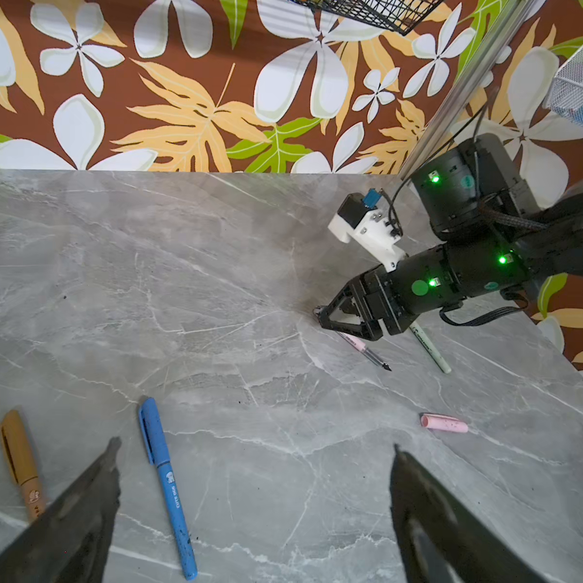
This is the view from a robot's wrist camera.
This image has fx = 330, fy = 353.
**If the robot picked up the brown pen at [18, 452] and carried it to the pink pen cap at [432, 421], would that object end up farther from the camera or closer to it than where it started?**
Farther.

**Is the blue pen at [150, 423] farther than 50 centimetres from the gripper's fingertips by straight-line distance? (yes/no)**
No.

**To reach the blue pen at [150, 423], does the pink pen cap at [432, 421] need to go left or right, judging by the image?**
Left.

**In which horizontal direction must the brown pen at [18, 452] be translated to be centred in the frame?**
Right.

